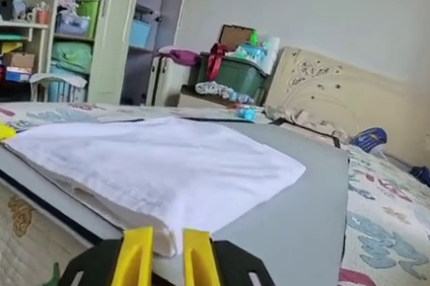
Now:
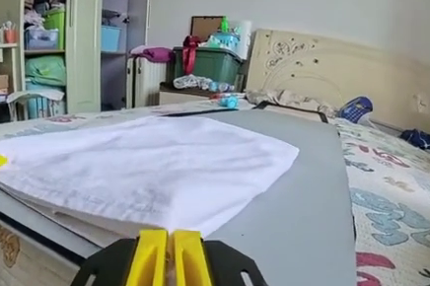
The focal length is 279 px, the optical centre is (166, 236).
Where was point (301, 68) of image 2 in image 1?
[322, 91]
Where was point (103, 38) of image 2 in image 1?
[132, 33]
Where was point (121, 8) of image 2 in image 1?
[155, 6]
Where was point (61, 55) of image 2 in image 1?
[89, 44]
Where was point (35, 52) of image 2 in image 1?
[64, 37]
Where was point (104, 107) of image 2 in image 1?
[123, 100]
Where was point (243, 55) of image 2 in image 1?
[267, 70]
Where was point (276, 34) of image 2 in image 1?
[303, 53]
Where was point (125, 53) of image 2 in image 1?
[152, 51]
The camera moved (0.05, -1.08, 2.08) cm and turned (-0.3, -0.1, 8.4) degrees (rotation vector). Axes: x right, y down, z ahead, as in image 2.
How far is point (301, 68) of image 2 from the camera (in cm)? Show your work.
In image 1: (322, 91)
Lens distortion: too large to triangulate
Depth by eye ≈ 206.8 cm
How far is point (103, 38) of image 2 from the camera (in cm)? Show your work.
In image 1: (132, 33)
Lens distortion: too large to triangulate
Depth by eye ≈ 266.4 cm
